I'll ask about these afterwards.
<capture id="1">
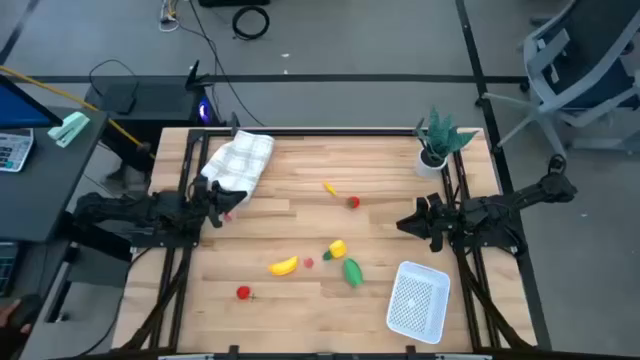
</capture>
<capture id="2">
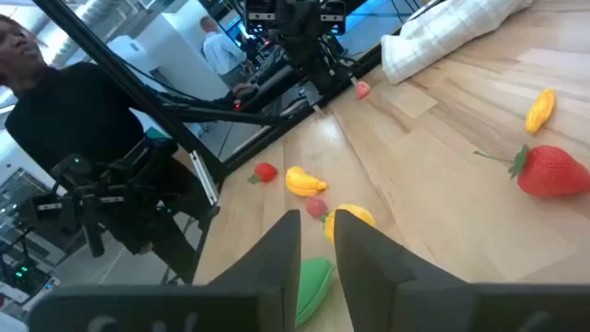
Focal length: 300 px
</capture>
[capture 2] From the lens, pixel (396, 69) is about 52.6 centimetres away.
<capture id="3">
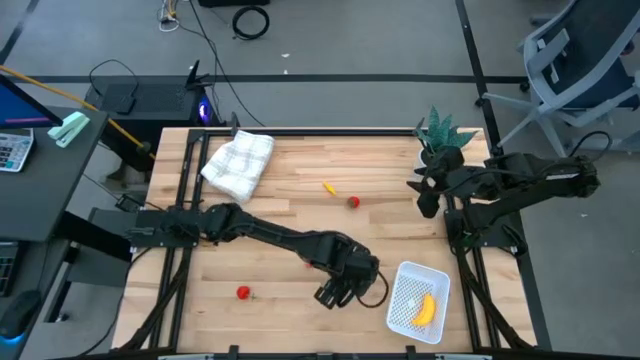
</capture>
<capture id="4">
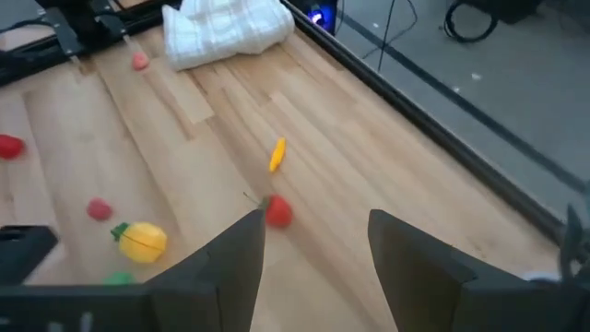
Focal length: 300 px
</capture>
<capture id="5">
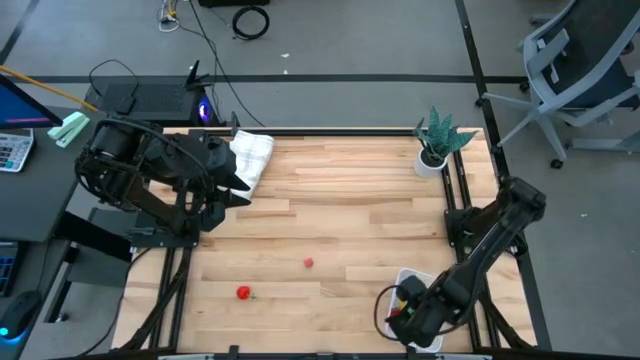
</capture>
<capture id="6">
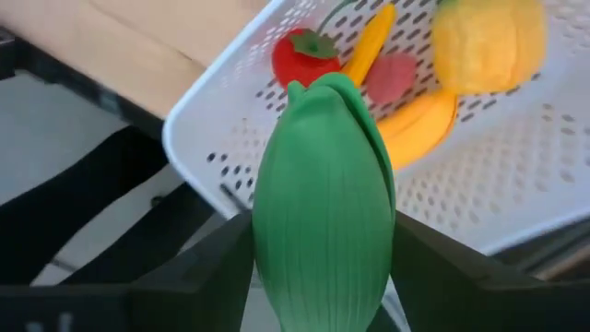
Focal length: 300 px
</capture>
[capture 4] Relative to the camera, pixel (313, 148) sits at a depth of 46.9 centimetres.
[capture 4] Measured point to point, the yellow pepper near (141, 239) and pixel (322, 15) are 108.1 centimetres apart.
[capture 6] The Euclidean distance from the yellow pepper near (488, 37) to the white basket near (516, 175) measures 7.7 centimetres.
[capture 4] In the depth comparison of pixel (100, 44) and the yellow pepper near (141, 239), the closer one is the yellow pepper near (141, 239).
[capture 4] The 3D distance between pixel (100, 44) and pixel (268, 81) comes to 36.3 centimetres.
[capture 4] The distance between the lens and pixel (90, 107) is 53.1 centimetres.
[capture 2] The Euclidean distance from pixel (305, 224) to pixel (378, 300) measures 34.1 centimetres.
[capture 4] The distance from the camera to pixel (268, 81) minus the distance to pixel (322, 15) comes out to -59.8 centimetres.
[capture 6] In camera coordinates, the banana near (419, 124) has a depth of 18.1 centimetres.
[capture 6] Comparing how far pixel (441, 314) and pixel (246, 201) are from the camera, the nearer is pixel (441, 314).
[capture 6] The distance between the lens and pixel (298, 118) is 7.9 centimetres.
